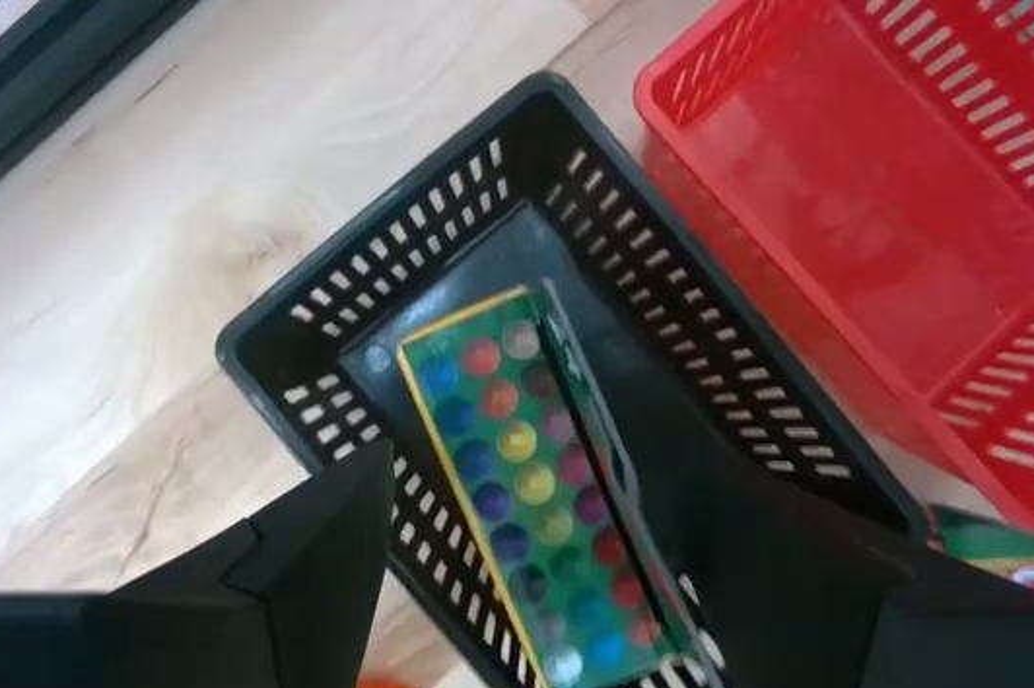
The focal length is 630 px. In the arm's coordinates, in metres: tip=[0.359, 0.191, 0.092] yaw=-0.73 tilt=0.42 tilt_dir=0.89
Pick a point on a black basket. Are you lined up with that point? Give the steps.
Black basket: pixel (438, 292)
Where the gripper would land: (531, 455)
Error right in the image ≈ -0.026 m
Error up in the image ≈ 0.047 m
Image right, in the arm's axes = (cos(yaw), sin(yaw)) = (cos(-0.73), sin(-0.73)) = (0.745, -0.667)
Image up, in the arm's axes = (-sin(yaw), cos(yaw)) = (0.667, 0.745)
Move = error right × image right + error up × image up = -0.026 × (0.745, -0.667) + 0.047 × (0.667, 0.745) = (0.012, 0.052) m
Target = tip + move = (0.359, 0.191) + (0.012, 0.052) = (0.371, 0.243) m
Distance to move = √(0.012² + 0.052²) = 0.053 m
Lined up (within 0.02 m)? 0.053 ≥ 0.02, so no
